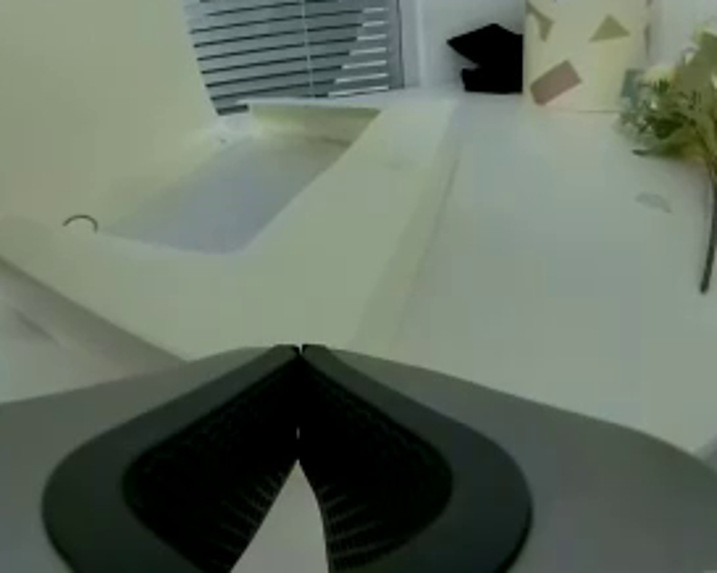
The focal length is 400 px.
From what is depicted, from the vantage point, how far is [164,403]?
8.3 centimetres

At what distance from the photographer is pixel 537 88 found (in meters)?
0.48

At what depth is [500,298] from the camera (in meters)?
0.23

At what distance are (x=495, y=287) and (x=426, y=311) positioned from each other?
45 mm

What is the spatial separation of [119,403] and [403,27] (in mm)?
643

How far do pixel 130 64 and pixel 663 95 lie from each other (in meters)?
0.52

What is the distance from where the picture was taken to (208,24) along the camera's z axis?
0.49 metres

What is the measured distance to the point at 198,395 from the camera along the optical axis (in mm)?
88

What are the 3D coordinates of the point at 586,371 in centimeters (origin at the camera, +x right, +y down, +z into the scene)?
(10.8, 4.5, 18.6)

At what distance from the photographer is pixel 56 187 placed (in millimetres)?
244

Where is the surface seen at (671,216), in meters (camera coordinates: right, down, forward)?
(0.239, -0.037, 0.267)

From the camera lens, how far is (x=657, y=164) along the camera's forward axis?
0.33 meters

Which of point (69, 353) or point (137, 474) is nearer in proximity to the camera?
point (137, 474)

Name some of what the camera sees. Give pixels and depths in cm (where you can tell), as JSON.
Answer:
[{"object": "box", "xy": [256, 222]}, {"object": "lid", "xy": [30, 64], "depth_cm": 19.8}]

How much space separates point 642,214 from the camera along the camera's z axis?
27.5 cm

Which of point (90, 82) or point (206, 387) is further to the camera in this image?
point (90, 82)

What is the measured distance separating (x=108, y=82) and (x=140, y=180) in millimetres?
86

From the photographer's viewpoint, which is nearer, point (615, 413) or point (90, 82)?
point (615, 413)
